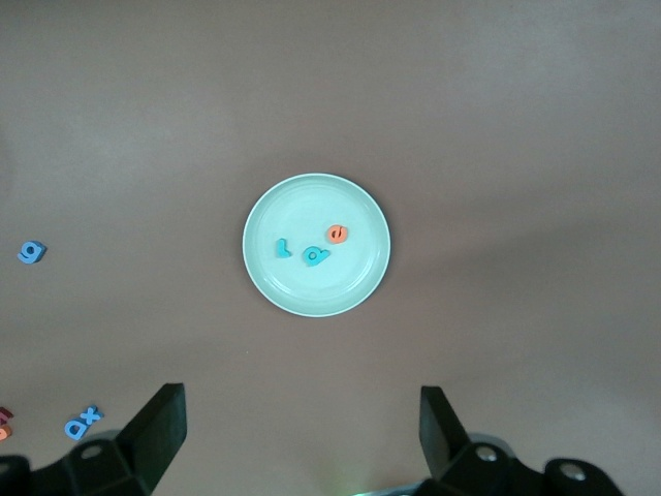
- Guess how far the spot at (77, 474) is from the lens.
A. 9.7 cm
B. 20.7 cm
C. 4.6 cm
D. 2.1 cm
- A
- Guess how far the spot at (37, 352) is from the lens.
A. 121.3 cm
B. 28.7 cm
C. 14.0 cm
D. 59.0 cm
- D
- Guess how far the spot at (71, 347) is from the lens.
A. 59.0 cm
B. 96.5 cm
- A
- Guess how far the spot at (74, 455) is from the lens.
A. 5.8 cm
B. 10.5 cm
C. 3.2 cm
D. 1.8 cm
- B
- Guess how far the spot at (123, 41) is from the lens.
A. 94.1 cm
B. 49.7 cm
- B
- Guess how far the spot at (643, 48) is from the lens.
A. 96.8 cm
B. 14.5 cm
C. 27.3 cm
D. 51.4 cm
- D
